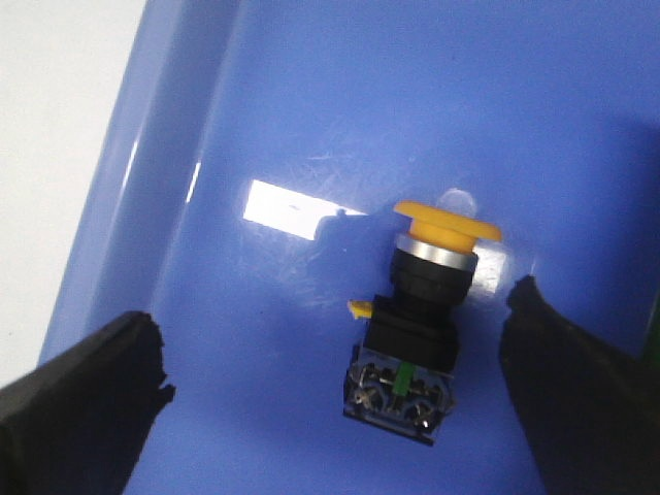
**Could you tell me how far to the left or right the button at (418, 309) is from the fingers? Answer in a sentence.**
Taken left-right from the claw, the button at (418, 309) is located 3.0 cm right.

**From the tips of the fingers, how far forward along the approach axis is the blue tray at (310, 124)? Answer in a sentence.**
Measured along the approach axis, the fingertips are short of the blue tray at (310, 124) by 10.3 cm.

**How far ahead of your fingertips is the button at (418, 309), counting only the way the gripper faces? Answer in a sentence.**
To be level with the button at (418, 309), the gripper must still advance 5.2 cm.

